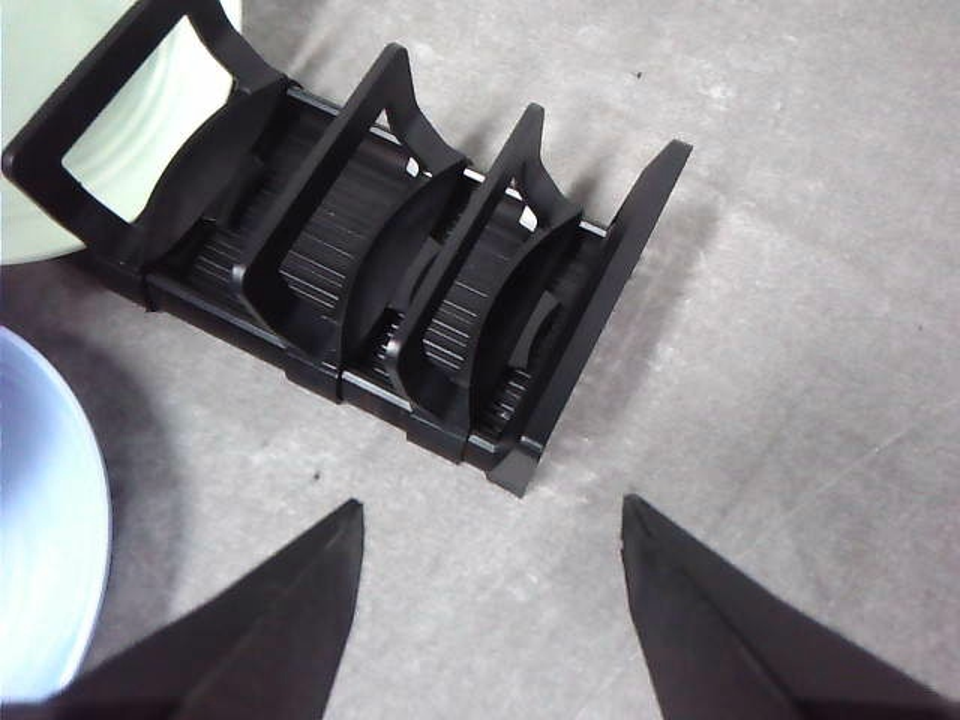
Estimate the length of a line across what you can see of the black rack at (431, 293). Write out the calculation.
True size ~ 19.0 cm
Opposite edges: (83, 62), (604, 321)
Size in pixels = sqrt((604 - 83)**2 + (321 - 62)**2) = 582 px
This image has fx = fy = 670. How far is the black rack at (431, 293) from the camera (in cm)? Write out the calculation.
Depth = focal length * true size / size in pixels = 670 * 19.0 / 582 = 21.9 cm
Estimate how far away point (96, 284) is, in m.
0.286
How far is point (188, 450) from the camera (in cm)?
26.5
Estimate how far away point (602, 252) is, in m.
0.236
